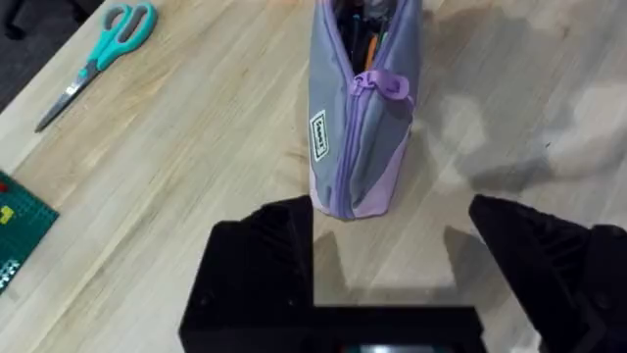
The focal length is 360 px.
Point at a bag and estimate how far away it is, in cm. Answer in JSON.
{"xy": [358, 147], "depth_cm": 25.6}
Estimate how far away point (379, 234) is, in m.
0.313
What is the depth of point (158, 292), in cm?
33.5
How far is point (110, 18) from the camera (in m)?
0.468
